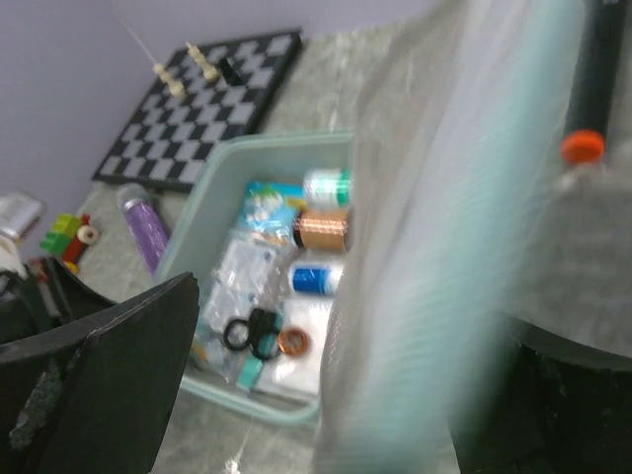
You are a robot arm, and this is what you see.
**How far does the hand have to reach forward to get level with the orange cap?**
188 mm

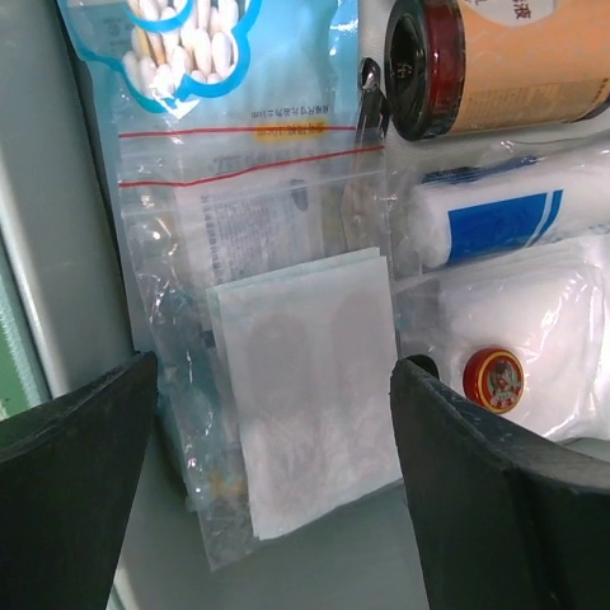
**How far does the hand have to reach forward to get level with the bottle at (469, 64)?**
63 mm

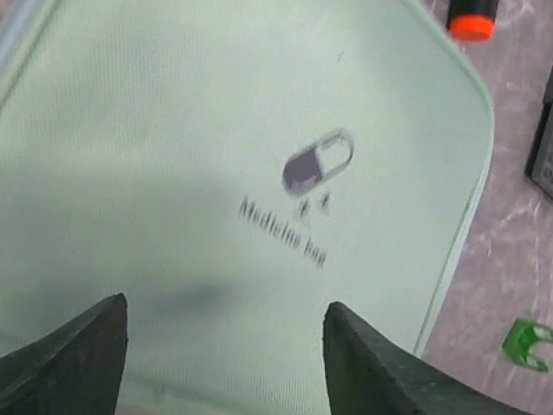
**How far does the hand have to reach forward to get level with the orange cap?**
312 mm

